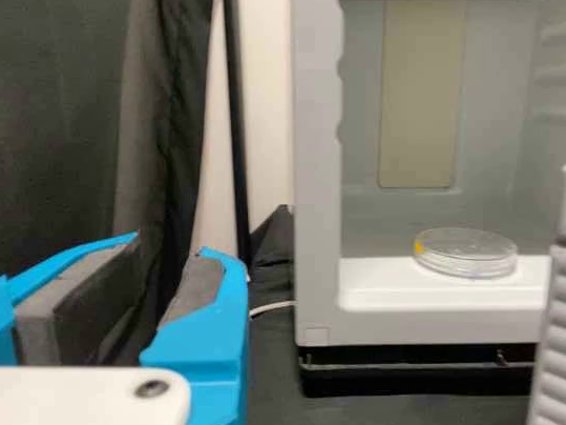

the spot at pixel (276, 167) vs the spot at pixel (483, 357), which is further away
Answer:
spot at pixel (276, 167)
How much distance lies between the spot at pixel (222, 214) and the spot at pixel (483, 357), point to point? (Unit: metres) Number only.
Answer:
0.784
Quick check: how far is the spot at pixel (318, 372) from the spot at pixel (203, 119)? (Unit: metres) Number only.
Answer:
0.729
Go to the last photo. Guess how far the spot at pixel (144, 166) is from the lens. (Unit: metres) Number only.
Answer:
0.923
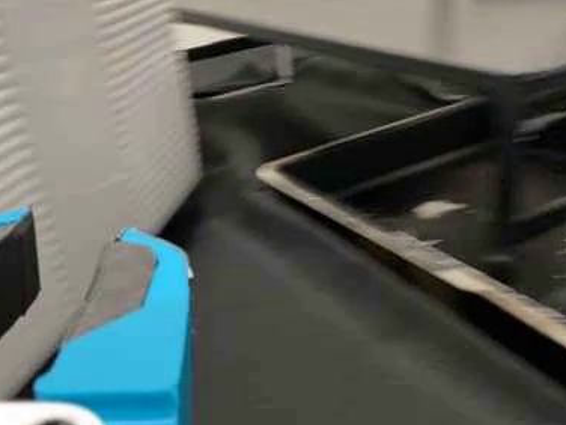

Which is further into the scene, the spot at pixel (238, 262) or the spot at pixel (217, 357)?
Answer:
spot at pixel (238, 262)
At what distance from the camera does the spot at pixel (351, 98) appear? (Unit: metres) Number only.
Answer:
0.791
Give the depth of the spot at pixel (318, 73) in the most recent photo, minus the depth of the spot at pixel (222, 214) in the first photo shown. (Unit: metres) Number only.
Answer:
-0.152
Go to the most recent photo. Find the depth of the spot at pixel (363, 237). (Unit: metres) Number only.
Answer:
0.426
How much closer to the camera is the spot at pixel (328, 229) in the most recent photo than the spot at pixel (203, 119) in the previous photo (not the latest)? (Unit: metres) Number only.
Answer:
0.518
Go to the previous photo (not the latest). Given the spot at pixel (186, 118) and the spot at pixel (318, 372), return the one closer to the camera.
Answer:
spot at pixel (318, 372)
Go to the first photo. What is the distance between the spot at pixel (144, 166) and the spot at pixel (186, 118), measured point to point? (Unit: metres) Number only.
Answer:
0.132
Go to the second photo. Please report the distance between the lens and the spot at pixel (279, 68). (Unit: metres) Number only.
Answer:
0.902
